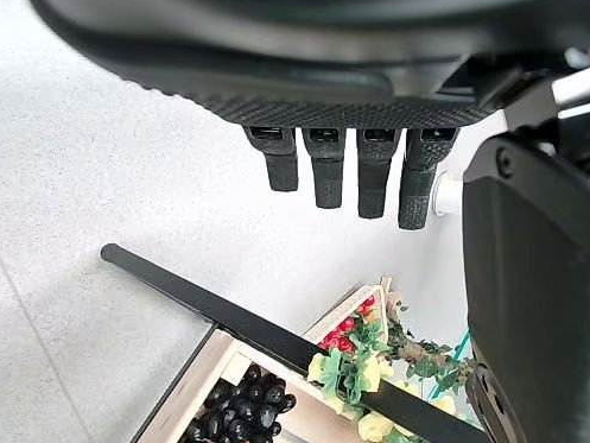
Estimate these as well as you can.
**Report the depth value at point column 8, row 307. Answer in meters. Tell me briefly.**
Point column 8, row 307 is at a depth of 0.581 m.

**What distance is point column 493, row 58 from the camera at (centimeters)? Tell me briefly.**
Looking through the camera, point column 493, row 58 is about 5.8 cm away.

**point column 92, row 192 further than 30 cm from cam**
yes

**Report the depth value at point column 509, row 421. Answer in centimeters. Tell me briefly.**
Point column 509, row 421 sits 7.3 cm from the camera.

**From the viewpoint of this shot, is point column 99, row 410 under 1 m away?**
yes

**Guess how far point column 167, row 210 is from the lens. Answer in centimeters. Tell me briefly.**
The estimated depth of point column 167, row 210 from the camera is 73.2 cm.

